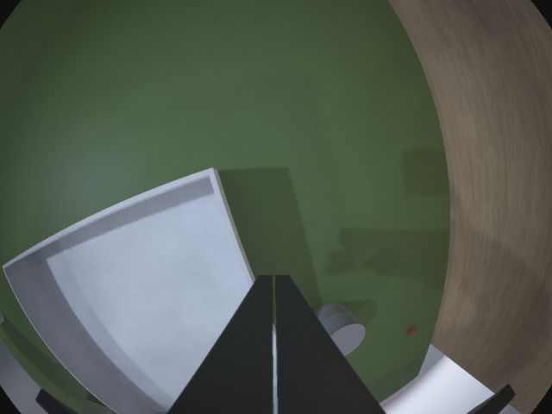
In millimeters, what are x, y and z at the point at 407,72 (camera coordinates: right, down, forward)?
(157, -161, 170)

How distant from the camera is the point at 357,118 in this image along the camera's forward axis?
6.39 inches

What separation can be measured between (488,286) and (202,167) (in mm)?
523

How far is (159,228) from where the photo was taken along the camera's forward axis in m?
0.135

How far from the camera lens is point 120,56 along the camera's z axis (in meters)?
0.104

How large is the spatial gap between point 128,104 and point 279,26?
145 millimetres

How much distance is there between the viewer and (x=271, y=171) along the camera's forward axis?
0.152 meters

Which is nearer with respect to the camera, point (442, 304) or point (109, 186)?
point (109, 186)

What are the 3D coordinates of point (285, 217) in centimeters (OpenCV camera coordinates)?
(0.7, 0.8, 16.0)

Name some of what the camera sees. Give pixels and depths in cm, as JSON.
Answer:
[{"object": "bin", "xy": [139, 291], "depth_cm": 13.6}, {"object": "cylinder", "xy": [341, 326], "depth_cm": 14.9}, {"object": "plug", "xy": [411, 331], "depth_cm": 23.5}]

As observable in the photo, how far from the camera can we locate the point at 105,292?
0.420 feet

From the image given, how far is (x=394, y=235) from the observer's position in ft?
0.633

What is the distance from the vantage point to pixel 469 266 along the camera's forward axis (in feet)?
0.908

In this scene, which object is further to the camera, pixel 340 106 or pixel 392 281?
pixel 392 281

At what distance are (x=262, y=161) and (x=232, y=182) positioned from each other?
1.07 inches

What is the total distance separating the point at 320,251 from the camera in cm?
17.2

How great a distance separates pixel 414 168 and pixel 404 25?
325 millimetres

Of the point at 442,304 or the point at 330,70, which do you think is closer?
the point at 330,70
